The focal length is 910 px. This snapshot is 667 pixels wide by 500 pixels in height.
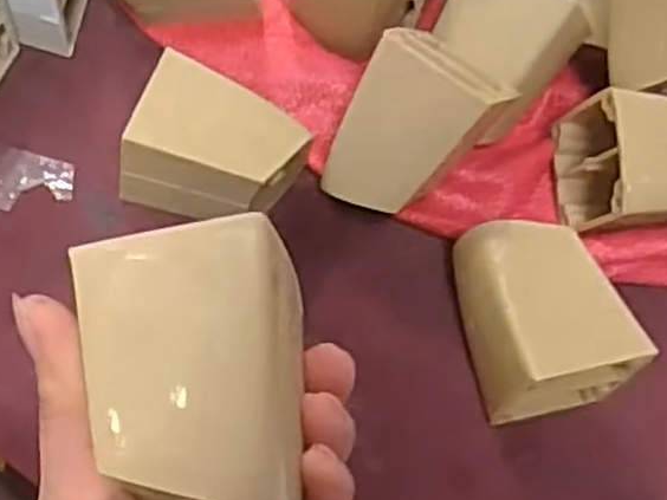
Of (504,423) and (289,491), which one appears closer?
(289,491)

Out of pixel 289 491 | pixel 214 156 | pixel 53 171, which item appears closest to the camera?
pixel 289 491

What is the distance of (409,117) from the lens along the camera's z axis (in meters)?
0.390

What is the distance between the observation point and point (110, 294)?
229 mm

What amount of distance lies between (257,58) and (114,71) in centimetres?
7.5

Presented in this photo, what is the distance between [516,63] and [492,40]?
0.016 meters

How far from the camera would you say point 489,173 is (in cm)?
45.1

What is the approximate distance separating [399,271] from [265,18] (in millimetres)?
145

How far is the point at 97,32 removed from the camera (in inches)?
18.17

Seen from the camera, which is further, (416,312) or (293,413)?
(416,312)

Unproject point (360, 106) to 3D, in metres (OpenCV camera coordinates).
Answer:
(0.011, -0.062, 0.398)

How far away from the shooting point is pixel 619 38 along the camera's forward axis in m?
0.434

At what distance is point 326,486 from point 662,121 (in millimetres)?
256

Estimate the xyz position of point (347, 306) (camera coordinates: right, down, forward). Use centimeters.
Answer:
(0.6, 2.6, 41.1)

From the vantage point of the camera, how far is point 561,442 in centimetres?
41.3

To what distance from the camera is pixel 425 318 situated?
0.416 metres

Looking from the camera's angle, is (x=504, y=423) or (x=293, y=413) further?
(x=504, y=423)

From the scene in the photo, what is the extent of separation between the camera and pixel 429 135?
1.276ft

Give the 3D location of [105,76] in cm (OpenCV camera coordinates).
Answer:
(-11.5, -8.9, 45.1)

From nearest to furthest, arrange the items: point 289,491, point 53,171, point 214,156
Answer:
point 289,491 < point 214,156 < point 53,171

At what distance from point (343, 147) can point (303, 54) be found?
0.064 meters

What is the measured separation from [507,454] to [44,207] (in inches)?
9.40

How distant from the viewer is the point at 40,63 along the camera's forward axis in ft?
1.469
